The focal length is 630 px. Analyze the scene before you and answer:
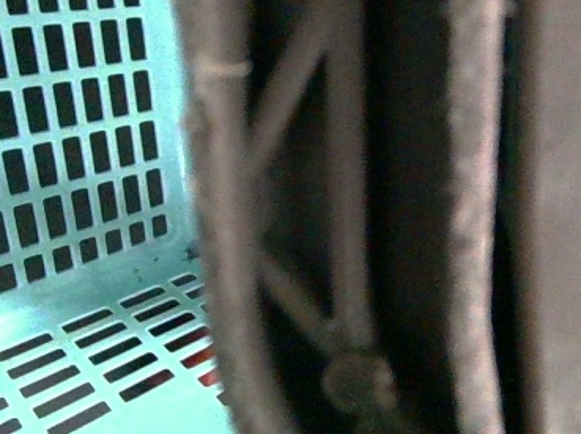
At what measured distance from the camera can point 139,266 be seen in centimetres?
35.6

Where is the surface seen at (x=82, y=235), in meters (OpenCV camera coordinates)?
(-0.103, 0.008, 0.331)

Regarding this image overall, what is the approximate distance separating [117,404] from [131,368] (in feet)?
0.07

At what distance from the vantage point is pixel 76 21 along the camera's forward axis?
29.8 centimetres

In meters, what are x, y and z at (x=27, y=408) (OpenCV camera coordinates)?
(-0.108, 0.079, 0.281)

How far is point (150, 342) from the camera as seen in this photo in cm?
31.5

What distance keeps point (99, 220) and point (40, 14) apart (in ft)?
0.34

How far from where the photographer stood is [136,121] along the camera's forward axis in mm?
333

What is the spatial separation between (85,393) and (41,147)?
0.11m

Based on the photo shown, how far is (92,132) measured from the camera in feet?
1.05

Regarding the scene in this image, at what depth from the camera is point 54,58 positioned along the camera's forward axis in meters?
0.30

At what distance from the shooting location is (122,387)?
0.29 metres

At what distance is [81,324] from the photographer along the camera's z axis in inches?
13.12

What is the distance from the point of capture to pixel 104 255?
34.1 centimetres

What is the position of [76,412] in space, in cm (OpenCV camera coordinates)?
(-8.6, 8.0, 27.6)
